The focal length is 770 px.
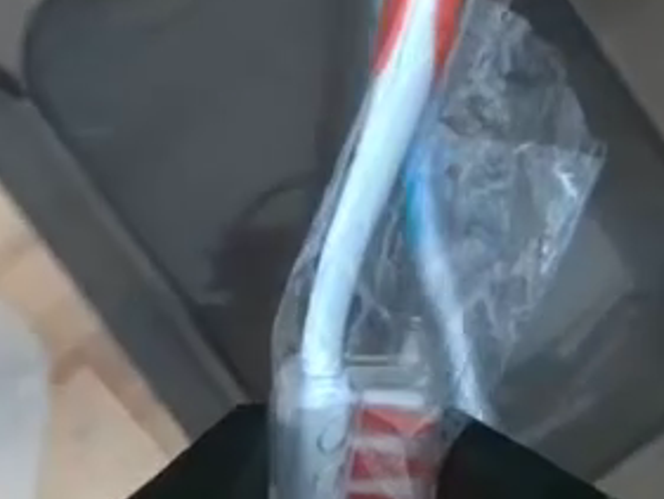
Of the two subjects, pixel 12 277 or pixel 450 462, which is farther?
pixel 12 277

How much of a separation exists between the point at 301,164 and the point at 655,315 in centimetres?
9.5

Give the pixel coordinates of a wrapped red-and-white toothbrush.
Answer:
(383, 235)

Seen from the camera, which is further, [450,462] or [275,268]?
[275,268]

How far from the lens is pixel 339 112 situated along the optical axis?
0.182 meters

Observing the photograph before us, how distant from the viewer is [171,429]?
17.9 cm

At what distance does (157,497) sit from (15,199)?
12.4cm

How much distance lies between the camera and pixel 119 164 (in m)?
0.179

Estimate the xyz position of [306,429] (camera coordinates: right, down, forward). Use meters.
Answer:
(-0.003, 0.023, 0.095)

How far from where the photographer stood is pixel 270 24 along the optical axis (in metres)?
0.182

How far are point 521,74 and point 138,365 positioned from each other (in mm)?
114

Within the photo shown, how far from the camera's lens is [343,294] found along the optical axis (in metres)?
0.102

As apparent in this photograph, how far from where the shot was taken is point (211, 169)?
7.13 inches

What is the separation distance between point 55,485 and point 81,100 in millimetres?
92

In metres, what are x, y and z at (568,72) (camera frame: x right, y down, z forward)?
(0.056, -0.042, 0.193)

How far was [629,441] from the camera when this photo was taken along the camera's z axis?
19.1 cm

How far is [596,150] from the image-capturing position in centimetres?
19.3
